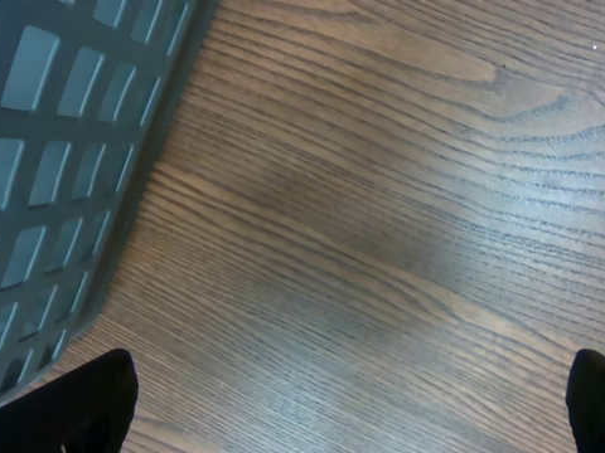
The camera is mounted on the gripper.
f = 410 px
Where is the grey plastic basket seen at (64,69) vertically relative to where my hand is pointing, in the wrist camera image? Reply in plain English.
In the gripper's frame, the grey plastic basket sits relative to its pointing line, up or down, at 2.4 inches up.
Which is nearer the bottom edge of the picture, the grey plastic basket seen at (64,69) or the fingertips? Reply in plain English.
The fingertips are closer to the bottom edge than the grey plastic basket seen at (64,69).
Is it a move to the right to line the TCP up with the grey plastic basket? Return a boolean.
False
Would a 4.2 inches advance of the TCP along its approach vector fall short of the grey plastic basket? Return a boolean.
False
